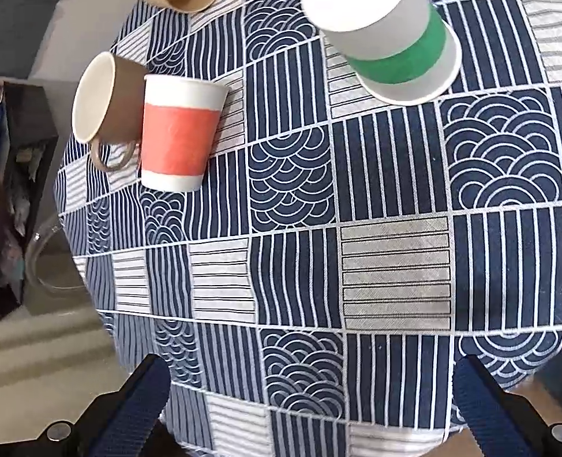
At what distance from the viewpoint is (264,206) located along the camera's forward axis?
277 millimetres

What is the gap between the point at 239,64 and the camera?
292 millimetres

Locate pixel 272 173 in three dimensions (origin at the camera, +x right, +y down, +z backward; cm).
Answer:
(-0.7, -4.3, -27.2)

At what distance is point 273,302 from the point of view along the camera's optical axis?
270 millimetres

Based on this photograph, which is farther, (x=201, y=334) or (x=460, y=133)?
(x=201, y=334)

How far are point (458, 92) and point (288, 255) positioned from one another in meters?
0.166

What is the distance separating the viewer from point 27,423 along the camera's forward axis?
2.304 ft

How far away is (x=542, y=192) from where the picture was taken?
0.545 ft

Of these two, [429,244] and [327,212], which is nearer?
[429,244]

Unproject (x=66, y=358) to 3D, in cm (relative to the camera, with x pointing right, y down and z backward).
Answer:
(-69.9, 39.4, -93.5)

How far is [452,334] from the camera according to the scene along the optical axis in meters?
0.195

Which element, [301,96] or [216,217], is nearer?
[301,96]

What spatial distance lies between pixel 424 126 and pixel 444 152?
0.83 inches

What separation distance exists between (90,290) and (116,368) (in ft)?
2.610

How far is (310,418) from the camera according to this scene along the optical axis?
0.831 feet

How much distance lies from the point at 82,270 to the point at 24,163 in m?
0.562

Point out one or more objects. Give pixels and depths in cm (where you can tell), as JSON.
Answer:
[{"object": "green band", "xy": [402, 60]}, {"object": "brown mug", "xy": [109, 106], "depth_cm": 29.5}, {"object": "red-banded cup", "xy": [178, 132], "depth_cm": 25.9}, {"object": "blue patterned tablecloth", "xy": [397, 253], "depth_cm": 21.8}]

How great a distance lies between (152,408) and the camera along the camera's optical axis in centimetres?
9.3
